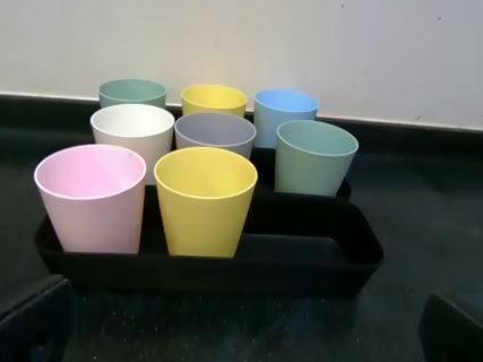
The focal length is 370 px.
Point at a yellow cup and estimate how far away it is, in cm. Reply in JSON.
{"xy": [204, 200], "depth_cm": 23.8}
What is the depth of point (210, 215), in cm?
24.7
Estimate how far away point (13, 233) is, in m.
0.326
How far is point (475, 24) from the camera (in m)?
0.441
